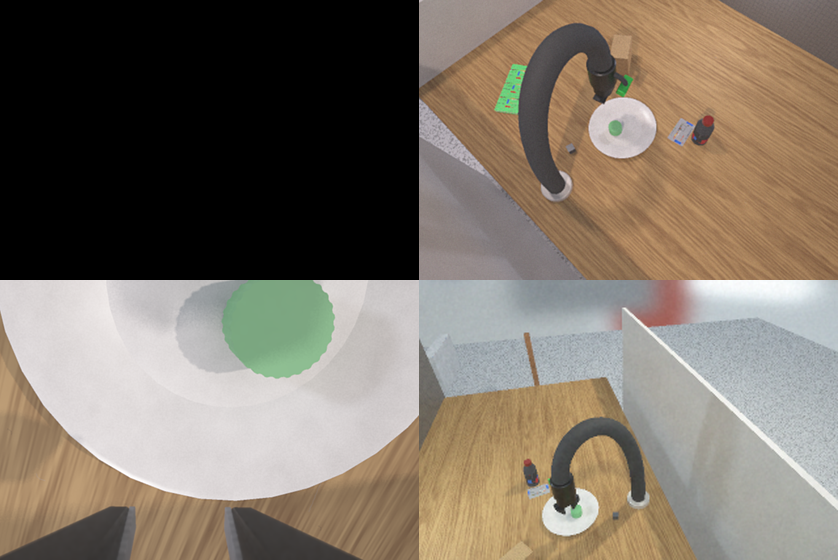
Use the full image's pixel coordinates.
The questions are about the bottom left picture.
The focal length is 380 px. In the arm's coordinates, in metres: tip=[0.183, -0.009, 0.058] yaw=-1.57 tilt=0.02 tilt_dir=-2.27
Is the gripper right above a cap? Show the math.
Cap: pixel (278, 324)
Spot straight below the gripper: (177, 411)
Offset right in the picture ≈ 0.041 m
Offset up in the picture ≈ 0.046 m
Picture right, in the arm's axes = (cos(yaw), sin(yaw)) = (cos(-1.57), sin(-1.57)) = (0.001, -1.000)
Picture up, in the arm's axes = (-sin(yaw), cos(yaw)) = (1.000, 0.001)
Move = offset right × picture right + offset up × picture up = 0.041 × (0.001, -1.000) + 0.046 × (1.000, 0.001) = (0.046, -0.041) m
Goal = tip + move = (0.183, -0.009) + (0.046, -0.041) = (0.229, -0.050) m
Distance to move = √(0.046² + (-0.041)²) = 0.062 m
Lined up (within 0.02 m)? 0.062 ≥ 0.02, so no
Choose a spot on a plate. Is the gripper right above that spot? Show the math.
Plate: pixel (189, 390)
Spot straight below the gripper: (177, 411)
Offset right in the picture ≈ 0.006 m
Offset up in the picture ≈ 0.011 m
Picture right, in the arm's axes = (cos(yaw), sin(yaw)) = (cos(-1.57), sin(-1.57)) = (0.001, -1.000)
Picture up, in the arm's axes = (-sin(yaw), cos(yaw)) = (1.000, 0.001)
Move = offset right × picture right + offset up × picture up = 0.006 × (0.001, -1.000) + 0.011 × (1.000, 0.001) = (0.011, -0.006) m
Goal = tip + move = (0.183, -0.009) + (0.011, -0.006) = (0.194, -0.015) m
Distance to move = √(0.011² + (-0.006)²) = 0.013 m
Lined up (within 0.02 m)? 0.013 < 0.02, so yes
